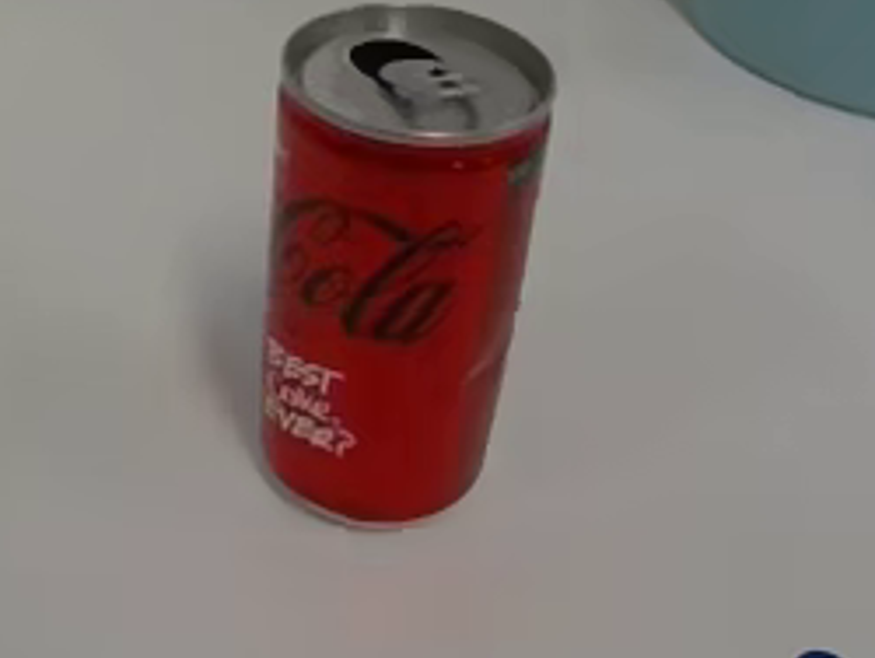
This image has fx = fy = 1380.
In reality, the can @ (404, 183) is five centimetres wide.
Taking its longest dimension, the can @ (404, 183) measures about eleven centimetres.
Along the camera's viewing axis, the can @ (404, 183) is twenty-five centimetres out.
